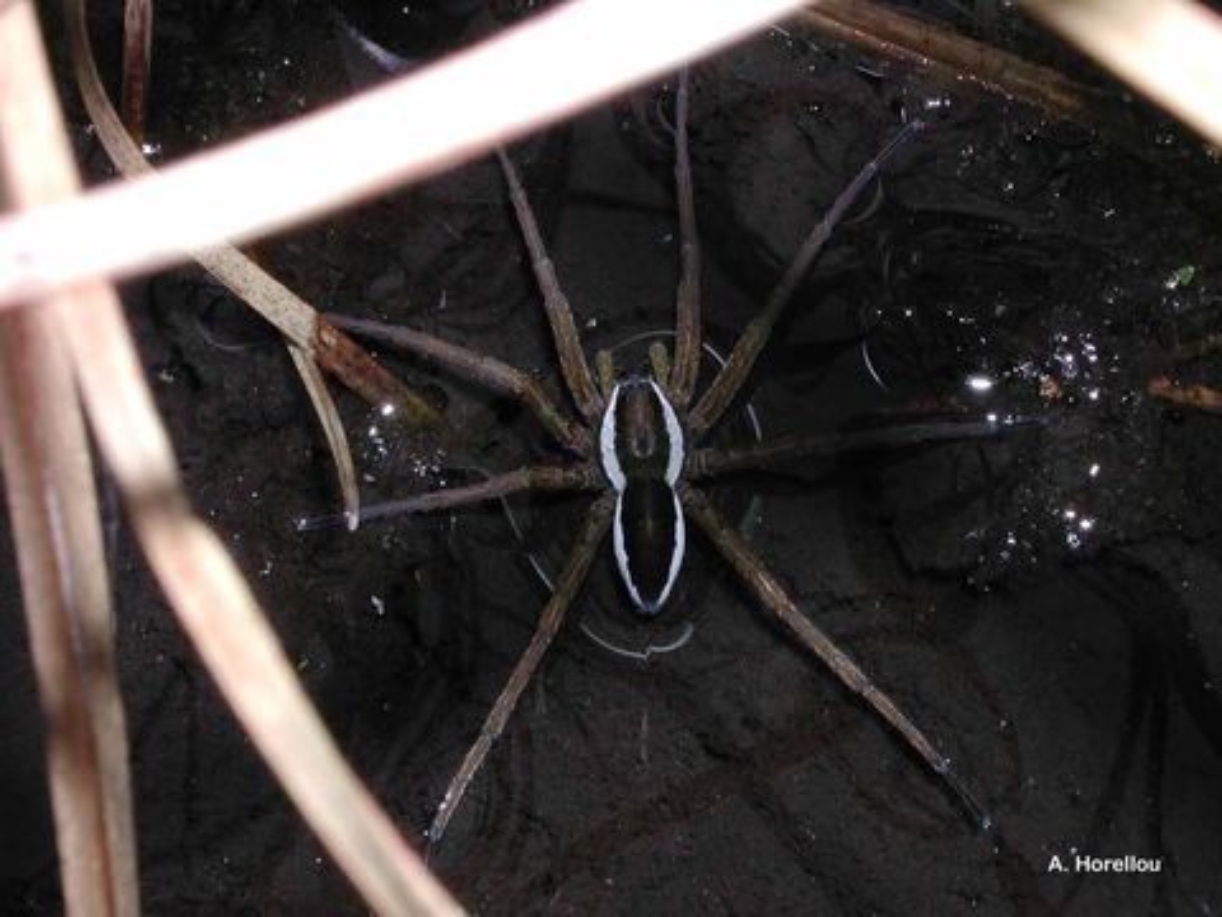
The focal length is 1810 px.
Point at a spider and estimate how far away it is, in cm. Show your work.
Position in the image: (655, 454)
Opposite edges: (678, 80), (983, 829)
Size in the image = √((983 - 678)² + (829 - 80)²) = 809 px
True size ≈ 5.7 cm
Distance from the camera = focal length · true size / size in the image = 1810 · 5.7 / 809 = 12.8 cm
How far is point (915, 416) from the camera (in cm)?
12.5
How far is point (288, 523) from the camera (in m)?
0.120
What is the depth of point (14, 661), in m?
0.115
